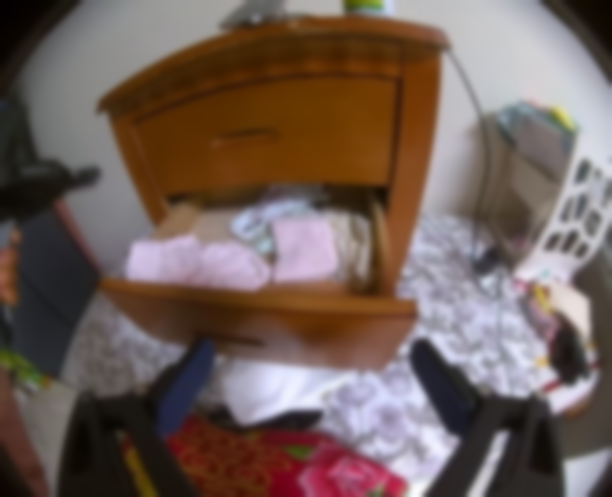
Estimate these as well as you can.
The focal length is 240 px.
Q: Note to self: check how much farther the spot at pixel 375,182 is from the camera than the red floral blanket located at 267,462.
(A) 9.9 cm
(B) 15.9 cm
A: (A) 9.9 cm
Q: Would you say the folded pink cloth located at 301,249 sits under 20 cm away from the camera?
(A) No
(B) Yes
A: (A) No
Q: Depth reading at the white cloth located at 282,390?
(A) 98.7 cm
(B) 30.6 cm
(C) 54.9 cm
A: (B) 30.6 cm
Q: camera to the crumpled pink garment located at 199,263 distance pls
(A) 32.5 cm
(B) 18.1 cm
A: (A) 32.5 cm
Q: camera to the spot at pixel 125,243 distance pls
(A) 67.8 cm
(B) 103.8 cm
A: (B) 103.8 cm
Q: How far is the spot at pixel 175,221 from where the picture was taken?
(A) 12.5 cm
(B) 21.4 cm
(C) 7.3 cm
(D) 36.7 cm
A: (D) 36.7 cm
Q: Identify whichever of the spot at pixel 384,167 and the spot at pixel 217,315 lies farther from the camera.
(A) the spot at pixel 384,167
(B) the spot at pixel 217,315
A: (A) the spot at pixel 384,167
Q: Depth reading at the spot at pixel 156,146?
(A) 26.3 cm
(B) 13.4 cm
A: (A) 26.3 cm
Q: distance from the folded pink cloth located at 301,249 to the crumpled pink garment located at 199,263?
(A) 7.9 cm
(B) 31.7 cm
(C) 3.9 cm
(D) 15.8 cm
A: (D) 15.8 cm
